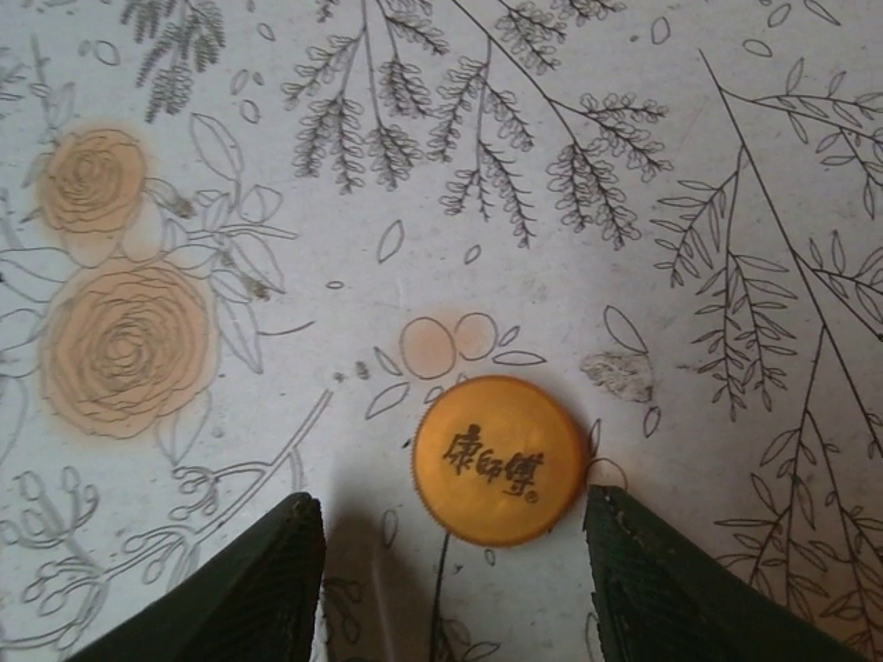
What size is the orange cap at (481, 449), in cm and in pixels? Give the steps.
True span ~ 2.9 cm
Opposite edges: (430, 408), (562, 514)
Apparent span = sqrt((562 - 430)**2 + (514 - 408)**2) = 169 px
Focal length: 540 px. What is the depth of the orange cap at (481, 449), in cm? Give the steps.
Distance from the camera = focal length * true span / apparent span = 540 * 2.9 / 169 = 9.3 cm
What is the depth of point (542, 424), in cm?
9.2
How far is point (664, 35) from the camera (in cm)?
11.7
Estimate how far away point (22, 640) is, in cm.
10.3
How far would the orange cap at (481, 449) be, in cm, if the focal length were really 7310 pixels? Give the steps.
Distance from the camera = focal length * true span / apparent span = 7310 * 2.9 / 169 = 125.4 cm
